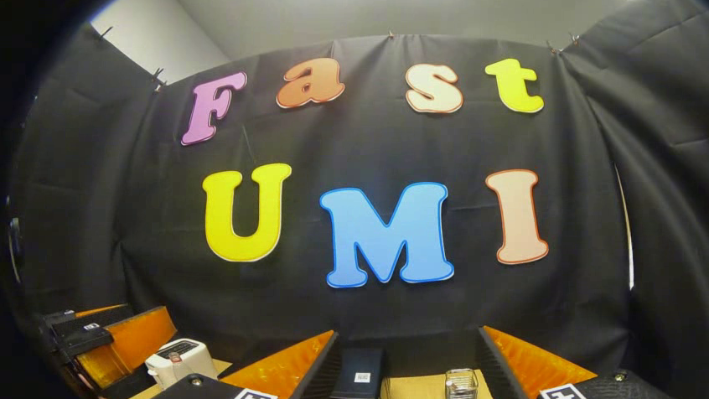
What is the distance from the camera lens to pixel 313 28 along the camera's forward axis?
5.613ft

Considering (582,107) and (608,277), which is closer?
(608,277)

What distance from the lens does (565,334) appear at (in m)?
0.56

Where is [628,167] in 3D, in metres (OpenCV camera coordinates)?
(0.891, -0.158, 0.541)

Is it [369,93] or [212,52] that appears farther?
[212,52]

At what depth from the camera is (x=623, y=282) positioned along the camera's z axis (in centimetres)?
51.4

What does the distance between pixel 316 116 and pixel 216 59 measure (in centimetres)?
195.3

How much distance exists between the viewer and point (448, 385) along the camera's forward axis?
473mm

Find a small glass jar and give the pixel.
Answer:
[461,388]

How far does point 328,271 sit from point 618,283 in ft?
3.12

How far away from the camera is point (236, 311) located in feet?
2.37

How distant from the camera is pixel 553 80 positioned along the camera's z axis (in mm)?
782

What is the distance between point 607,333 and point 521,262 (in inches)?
19.42

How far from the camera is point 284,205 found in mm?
765

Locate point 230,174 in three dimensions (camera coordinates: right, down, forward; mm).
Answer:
(-401, -95, 804)

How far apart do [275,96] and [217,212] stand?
0.47m

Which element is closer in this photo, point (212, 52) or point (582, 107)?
point (582, 107)

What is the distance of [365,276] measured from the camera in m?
0.69
